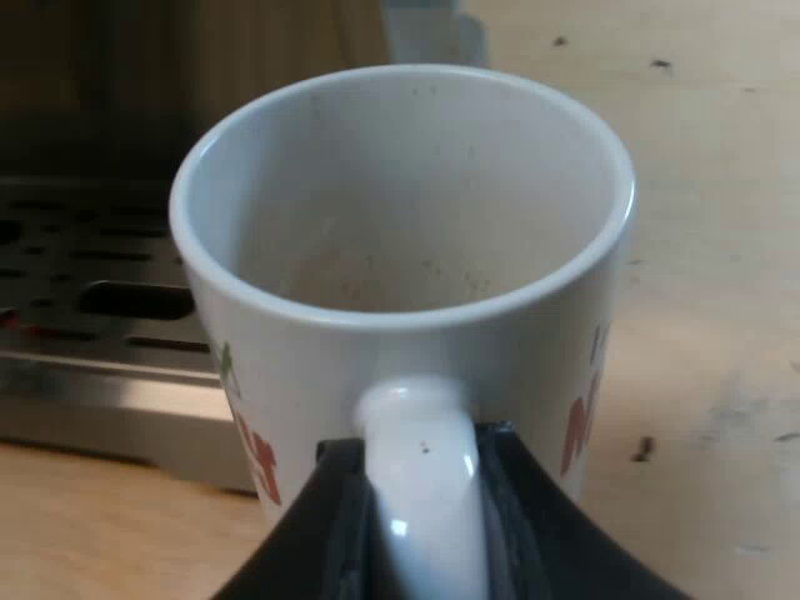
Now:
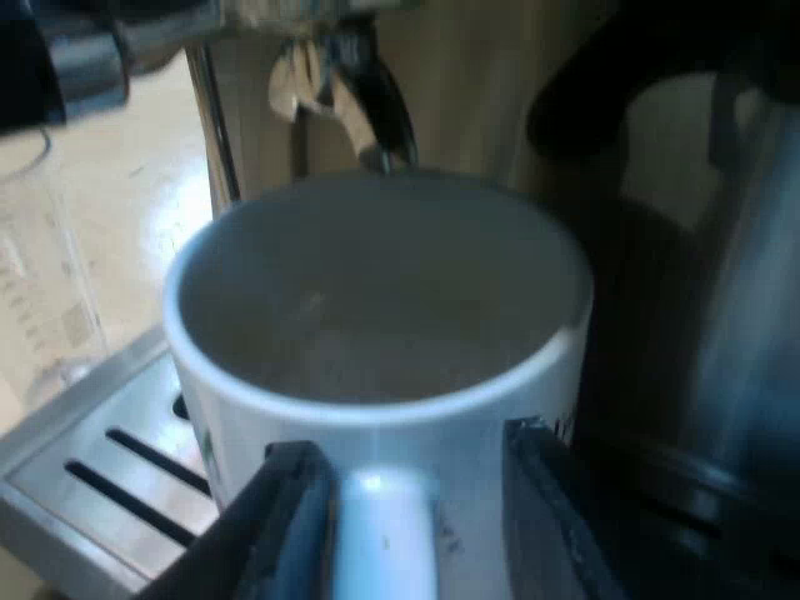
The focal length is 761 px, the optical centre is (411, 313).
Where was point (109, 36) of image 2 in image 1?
out of view
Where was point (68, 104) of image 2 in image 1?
out of view
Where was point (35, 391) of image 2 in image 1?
out of view
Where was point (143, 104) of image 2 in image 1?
out of view
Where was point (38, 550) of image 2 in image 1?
out of view
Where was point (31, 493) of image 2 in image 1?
out of view
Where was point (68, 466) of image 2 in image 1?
out of view
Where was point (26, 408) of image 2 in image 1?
out of view
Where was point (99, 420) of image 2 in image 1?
out of view
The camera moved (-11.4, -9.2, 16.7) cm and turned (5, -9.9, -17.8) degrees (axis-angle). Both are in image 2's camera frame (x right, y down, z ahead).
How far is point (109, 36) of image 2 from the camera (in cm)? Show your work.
In image 1: out of view, so can't triangulate
Estimated depth ≈ 12.6 cm
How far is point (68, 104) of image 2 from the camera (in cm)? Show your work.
In image 1: out of view, so can't triangulate
Estimated depth ≈ 12.7 cm
